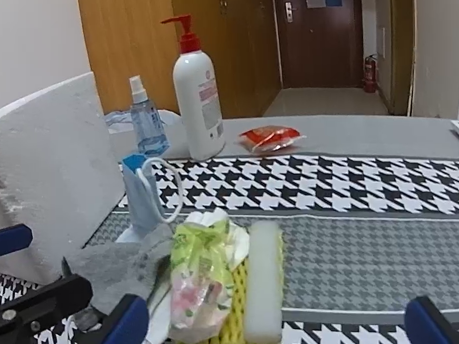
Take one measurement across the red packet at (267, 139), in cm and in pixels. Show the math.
True span ≈ 8.3 cm
Edges: (242, 145), (300, 133)
Span in the image = √((300 − 242)² + (145 − 133)²) = 59 px
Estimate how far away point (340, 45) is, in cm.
332.6
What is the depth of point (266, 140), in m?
0.390
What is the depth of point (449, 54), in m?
1.124
